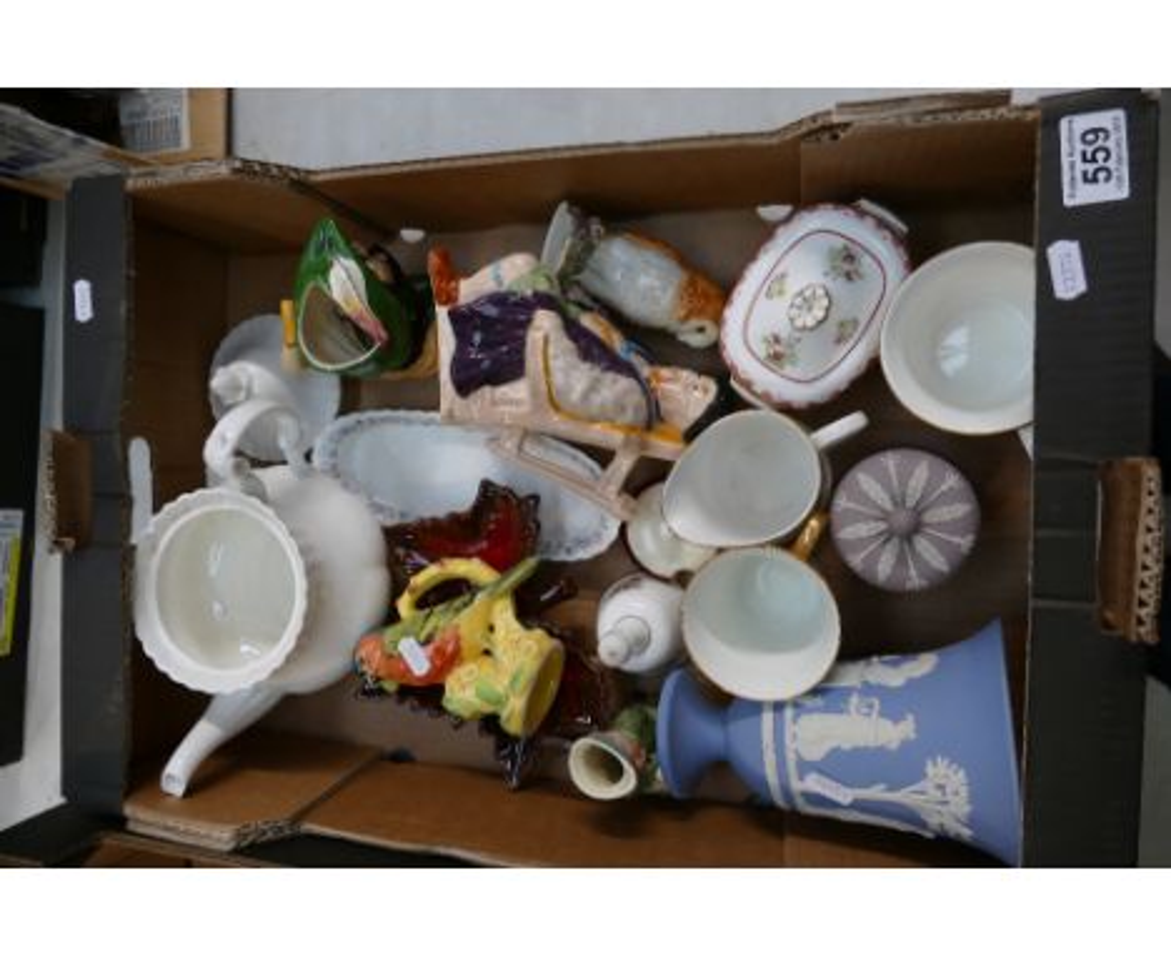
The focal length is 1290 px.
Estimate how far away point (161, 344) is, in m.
0.751
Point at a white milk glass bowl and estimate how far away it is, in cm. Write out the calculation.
Pixel: (221, 591)
Edges: (221, 489), (221, 691)
Size in pixels = 691 - 489 = 202 px
Physical size ~ 10.8 cm
Depth = focal length * physical size / size in pixels = 1290 * 10.8 / 202 = 69.0 cm
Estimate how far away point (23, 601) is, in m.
0.868
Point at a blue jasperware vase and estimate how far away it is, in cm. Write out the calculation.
Pixel: (869, 744)
Edges: (656, 734), (1014, 752)
Size in pixels = sqrt((1014 - 656)**2 + (752 - 734)**2) = 358 px
Physical size ~ 17.2 cm
Depth = focal length * physical size / size in pixels = 1290 * 17.2 / 358 = 62.0 cm
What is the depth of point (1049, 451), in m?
0.522
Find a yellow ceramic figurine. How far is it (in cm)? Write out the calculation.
Pixel: (469, 646)
Edges: (399, 614), (559, 681)
Size in pixels = sqrt((559 - 399)**2 + (681 - 614)**2) = 173 px
Physical size ~ 8.8 cm
Depth = focal length * physical size / size in pixels = 1290 * 8.8 / 173 = 65.6 cm
